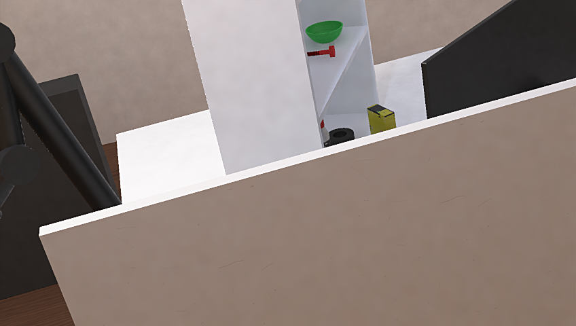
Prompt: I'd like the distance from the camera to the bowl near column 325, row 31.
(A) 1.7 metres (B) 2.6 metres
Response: (A) 1.7 metres

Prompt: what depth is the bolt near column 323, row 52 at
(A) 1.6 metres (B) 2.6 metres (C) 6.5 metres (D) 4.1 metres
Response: (A) 1.6 metres

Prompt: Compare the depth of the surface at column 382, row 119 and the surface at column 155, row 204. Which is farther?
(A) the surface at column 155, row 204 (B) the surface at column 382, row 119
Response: (B) the surface at column 382, row 119

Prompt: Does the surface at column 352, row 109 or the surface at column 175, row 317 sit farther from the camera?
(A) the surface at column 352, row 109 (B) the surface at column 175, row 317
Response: (A) the surface at column 352, row 109

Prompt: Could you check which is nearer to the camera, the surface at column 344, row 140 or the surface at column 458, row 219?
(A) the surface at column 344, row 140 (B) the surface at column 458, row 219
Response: (B) the surface at column 458, row 219

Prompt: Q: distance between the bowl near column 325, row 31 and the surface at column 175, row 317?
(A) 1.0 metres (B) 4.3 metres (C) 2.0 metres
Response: (A) 1.0 metres

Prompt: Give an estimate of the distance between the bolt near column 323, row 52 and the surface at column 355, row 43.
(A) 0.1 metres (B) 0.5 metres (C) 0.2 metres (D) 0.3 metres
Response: (A) 0.1 metres

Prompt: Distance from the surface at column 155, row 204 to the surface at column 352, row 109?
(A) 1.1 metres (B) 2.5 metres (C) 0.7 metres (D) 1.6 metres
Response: (A) 1.1 metres

